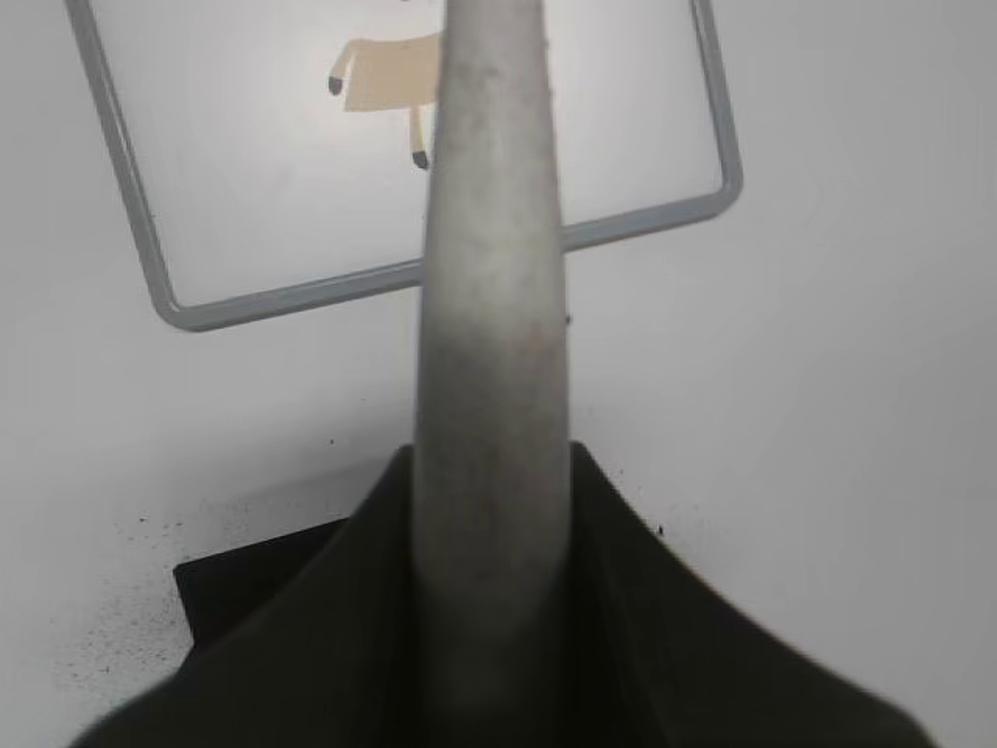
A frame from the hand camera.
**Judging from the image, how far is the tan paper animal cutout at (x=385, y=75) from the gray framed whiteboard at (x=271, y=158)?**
5.1 cm

